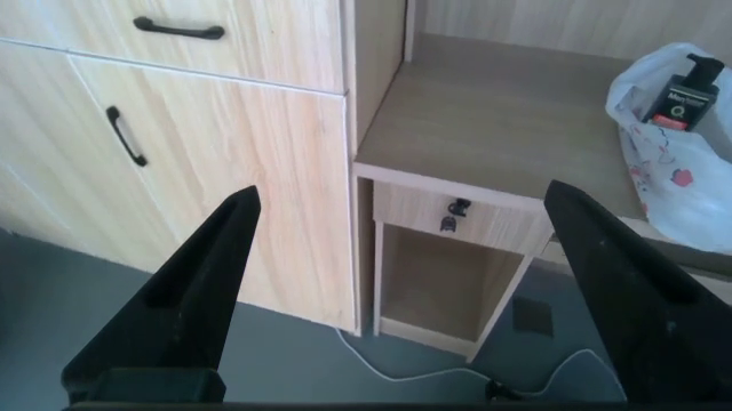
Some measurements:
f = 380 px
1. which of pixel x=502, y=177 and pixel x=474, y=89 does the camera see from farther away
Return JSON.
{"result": "pixel x=474, y=89"}
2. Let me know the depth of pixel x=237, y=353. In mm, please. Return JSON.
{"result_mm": 1060}
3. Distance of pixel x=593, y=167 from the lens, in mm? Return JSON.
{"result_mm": 552}
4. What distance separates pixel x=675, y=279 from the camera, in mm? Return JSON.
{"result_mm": 84}
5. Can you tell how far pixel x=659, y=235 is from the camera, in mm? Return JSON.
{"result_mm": 478}
